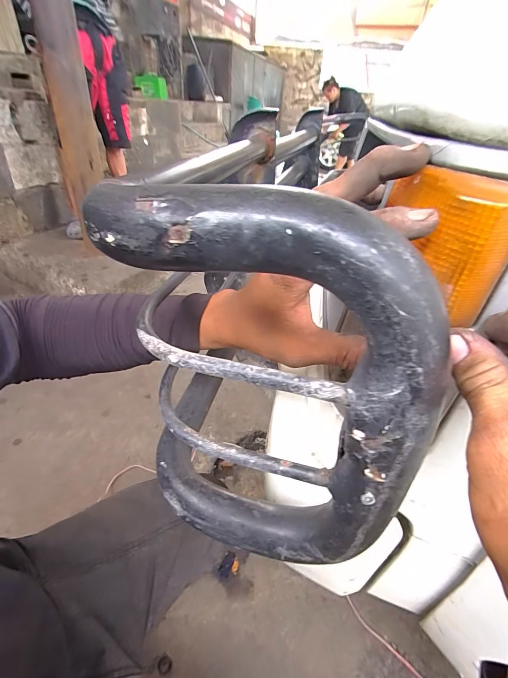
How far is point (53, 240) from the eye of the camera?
6.179 feet

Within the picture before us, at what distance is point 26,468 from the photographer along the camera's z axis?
0.93 metres

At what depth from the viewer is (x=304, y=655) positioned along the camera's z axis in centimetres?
65.3

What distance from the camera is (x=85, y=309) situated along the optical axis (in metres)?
0.32

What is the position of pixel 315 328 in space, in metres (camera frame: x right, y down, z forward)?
(0.043, -0.007, 0.236)

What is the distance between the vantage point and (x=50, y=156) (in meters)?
1.88

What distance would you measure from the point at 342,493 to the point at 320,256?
0.454ft

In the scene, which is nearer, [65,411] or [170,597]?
[170,597]

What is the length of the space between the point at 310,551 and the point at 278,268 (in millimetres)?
198

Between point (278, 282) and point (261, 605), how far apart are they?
0.79 meters

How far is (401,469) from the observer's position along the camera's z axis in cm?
15.7

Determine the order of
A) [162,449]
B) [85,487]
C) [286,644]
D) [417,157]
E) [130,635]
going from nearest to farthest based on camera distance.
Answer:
[417,157] → [162,449] → [130,635] → [286,644] → [85,487]

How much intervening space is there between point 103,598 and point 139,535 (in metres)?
0.08

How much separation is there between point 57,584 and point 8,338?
1.101 ft

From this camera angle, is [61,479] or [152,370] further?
[152,370]

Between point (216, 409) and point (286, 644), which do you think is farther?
point (216, 409)

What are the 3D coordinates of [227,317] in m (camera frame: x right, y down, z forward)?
(-0.022, -0.017, 0.268)

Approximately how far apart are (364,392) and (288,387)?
1.46 inches

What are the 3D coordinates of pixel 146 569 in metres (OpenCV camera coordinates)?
(-0.155, 0.332, 0.483)

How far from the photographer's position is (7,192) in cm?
168.3

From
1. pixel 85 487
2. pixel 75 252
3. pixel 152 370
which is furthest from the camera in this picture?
pixel 75 252

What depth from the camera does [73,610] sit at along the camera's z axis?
41.0 centimetres

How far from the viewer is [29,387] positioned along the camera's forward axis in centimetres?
109.7
